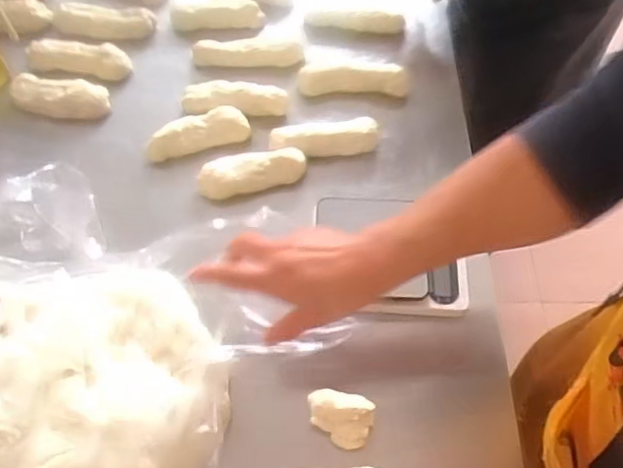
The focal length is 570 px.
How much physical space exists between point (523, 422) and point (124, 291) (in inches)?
18.07

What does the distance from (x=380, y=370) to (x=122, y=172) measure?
0.434 m

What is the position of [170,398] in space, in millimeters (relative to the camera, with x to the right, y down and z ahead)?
(-128, 149, 512)

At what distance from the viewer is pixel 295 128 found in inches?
28.09

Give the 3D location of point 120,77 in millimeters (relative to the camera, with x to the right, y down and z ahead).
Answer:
(-268, -220, 795)

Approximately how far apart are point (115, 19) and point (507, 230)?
667mm

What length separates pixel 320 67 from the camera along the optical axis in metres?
0.789

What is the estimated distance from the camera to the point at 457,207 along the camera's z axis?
45.2cm

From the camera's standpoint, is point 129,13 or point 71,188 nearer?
point 71,188

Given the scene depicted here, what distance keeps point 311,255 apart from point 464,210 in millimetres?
131

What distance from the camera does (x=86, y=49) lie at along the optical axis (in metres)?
0.798

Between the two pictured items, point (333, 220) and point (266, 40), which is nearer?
point (333, 220)

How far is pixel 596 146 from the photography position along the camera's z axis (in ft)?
1.379

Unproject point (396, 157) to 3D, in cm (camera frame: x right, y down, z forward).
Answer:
(11.3, -10.1, 75.4)

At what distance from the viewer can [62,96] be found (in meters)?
0.744

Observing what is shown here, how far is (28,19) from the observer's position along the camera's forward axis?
847mm

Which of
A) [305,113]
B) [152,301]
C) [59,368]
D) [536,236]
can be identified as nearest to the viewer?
[536,236]

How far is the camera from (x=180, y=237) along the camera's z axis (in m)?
0.605

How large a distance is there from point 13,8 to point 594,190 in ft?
2.749

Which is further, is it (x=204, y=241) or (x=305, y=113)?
(x=305, y=113)

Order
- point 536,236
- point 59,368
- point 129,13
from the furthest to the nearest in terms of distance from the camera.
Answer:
1. point 129,13
2. point 59,368
3. point 536,236

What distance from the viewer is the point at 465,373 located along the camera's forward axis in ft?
2.457

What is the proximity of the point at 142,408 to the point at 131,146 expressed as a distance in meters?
0.393
